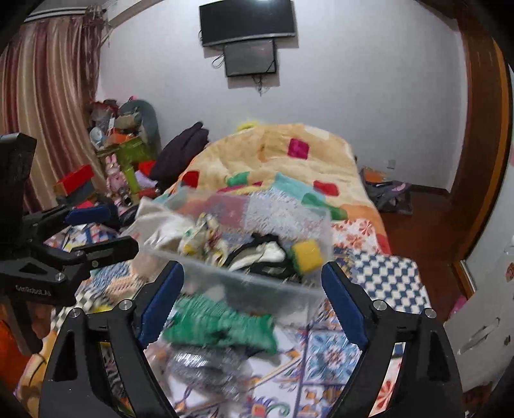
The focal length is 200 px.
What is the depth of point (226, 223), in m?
0.397
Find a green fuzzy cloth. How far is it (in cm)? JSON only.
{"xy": [222, 325], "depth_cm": 16.2}
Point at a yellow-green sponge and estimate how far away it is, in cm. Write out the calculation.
Location: (306, 252)
Opposite edges: (295, 261), (320, 250)
Size in pixels = √((320 - 295)² + (261 - 250)²) = 27 px
True size ≈ 2.9 cm
Distance from the camera = focal length × true size / size in pixels = 200 × 2.9 / 27 = 21.5 cm
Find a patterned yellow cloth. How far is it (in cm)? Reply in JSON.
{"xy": [202, 238], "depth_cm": 23.6}
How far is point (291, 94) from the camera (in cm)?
132.6
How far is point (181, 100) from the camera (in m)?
1.486
